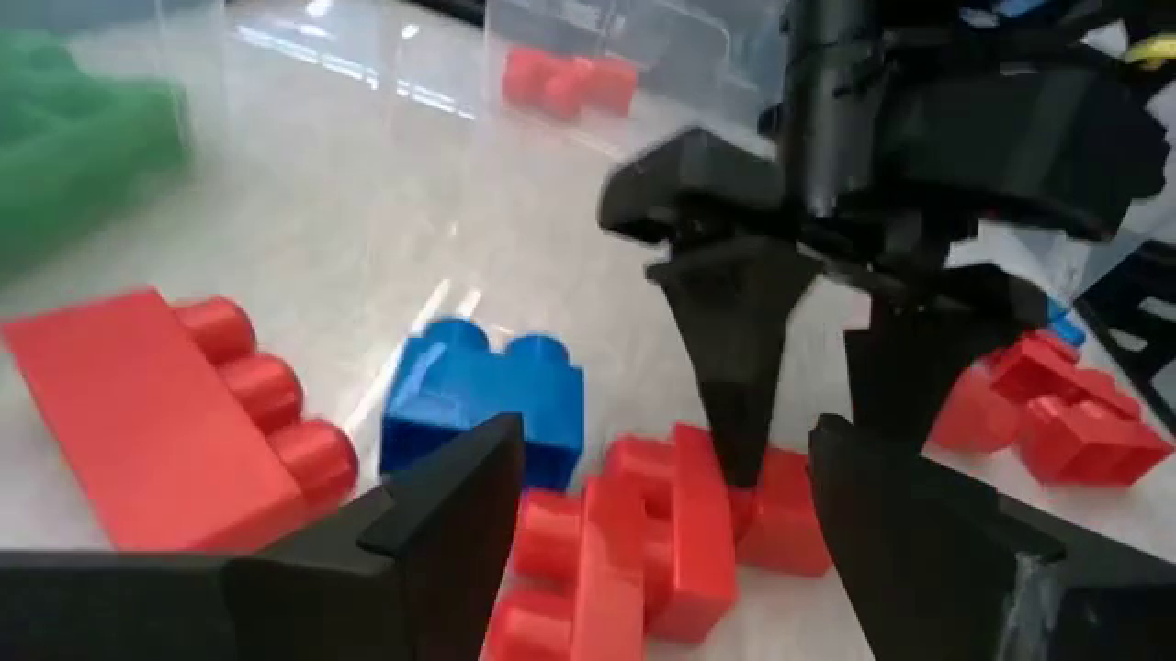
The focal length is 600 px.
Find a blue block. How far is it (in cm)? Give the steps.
Position in the image: (460, 384)
Edges: (391, 392), (582, 412)
Span in the image = √((582 - 391)² + (412 - 392)²) = 192 px
Physical span ≈ 6.1 cm
Distance = focal length · physical span / span in the image = 600 · 6.1 / 192 = 19.1 cm
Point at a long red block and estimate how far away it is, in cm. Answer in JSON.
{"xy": [206, 470], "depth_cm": 14.6}
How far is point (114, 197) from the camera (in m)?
0.24
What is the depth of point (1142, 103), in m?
0.15
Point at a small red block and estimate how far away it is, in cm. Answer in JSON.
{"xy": [778, 529], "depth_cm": 19.3}
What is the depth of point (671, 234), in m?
0.19
